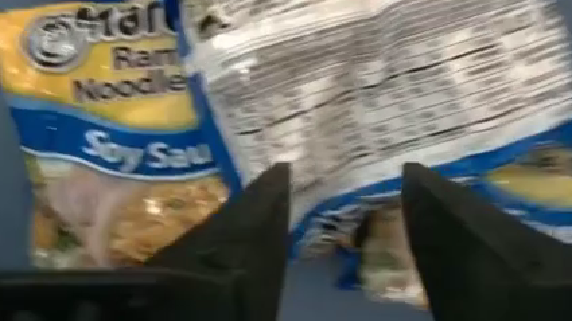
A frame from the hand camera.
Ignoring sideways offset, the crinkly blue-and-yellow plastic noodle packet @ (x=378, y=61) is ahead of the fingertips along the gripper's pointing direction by 3.8 cm.
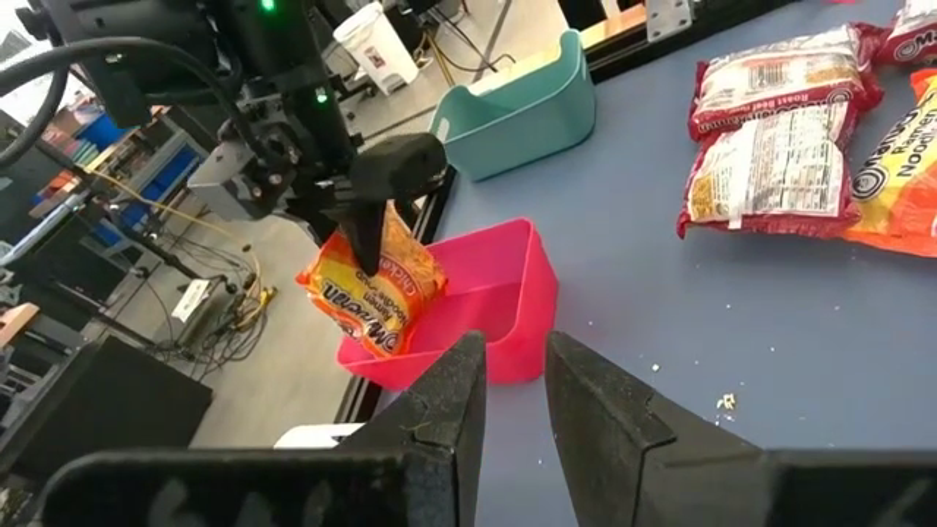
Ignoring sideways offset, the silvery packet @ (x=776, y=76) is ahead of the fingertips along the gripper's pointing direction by 32.0 cm.
